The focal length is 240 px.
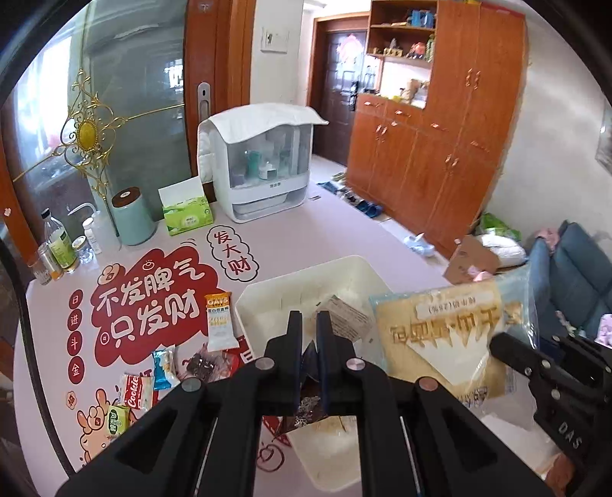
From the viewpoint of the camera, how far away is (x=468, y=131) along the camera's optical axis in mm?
1140

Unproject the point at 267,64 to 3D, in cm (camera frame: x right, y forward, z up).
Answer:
(-10.8, 50.1, 56.6)

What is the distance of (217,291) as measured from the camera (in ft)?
1.463

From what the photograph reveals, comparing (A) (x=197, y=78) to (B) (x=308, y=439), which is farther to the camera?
(A) (x=197, y=78)

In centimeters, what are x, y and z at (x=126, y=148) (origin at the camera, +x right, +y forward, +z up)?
(-48.3, 45.0, 30.0)

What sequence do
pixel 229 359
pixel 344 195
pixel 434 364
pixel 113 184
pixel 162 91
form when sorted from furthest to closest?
pixel 344 195, pixel 113 184, pixel 162 91, pixel 229 359, pixel 434 364

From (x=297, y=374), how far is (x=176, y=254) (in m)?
0.537

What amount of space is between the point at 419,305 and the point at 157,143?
700 millimetres

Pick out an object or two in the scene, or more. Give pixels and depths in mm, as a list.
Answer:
- white bin (306,283): 410 mm

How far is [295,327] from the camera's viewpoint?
0.346 feet

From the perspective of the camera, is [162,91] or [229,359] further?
[162,91]

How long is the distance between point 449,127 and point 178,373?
1.919 meters

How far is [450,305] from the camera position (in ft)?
0.459

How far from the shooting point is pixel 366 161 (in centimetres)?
202.3

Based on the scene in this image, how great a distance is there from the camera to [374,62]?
1.810 meters

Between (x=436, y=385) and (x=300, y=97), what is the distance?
345.6cm

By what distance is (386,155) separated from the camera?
1.815m

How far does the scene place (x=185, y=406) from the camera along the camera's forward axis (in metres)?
0.053
